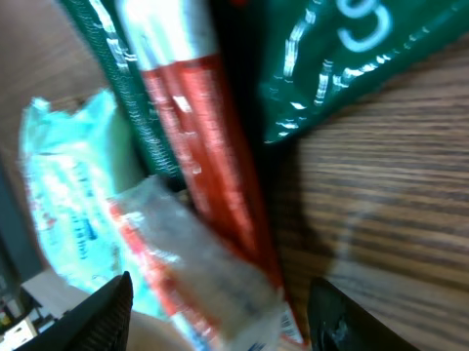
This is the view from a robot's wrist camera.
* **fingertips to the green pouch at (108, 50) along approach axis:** 2 inches
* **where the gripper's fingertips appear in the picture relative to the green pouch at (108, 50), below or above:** below
